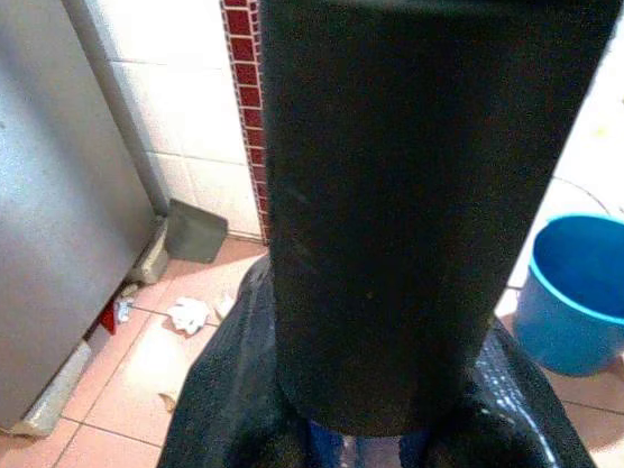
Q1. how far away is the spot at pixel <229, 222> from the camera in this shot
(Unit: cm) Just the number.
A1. 119.7

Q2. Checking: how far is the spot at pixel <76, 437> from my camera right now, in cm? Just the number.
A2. 88.3

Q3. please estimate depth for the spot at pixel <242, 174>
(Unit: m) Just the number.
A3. 1.062

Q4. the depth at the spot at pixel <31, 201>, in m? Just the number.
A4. 0.785

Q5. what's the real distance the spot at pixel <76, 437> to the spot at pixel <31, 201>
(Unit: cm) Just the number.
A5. 46.5

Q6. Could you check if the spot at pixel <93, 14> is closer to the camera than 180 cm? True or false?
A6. true

